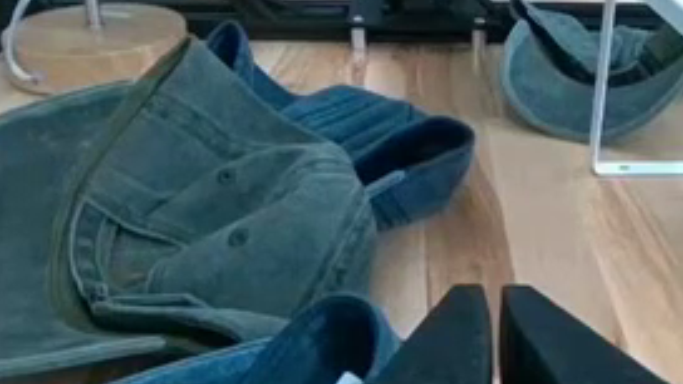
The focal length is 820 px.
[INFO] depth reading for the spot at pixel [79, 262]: 399 mm
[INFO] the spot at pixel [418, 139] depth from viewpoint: 428 mm
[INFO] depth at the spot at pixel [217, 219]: 407 mm
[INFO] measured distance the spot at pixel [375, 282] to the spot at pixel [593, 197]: 155 mm
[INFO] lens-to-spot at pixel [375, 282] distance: 403 mm
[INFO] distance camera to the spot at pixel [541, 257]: 418 mm
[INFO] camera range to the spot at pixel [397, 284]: 400 mm
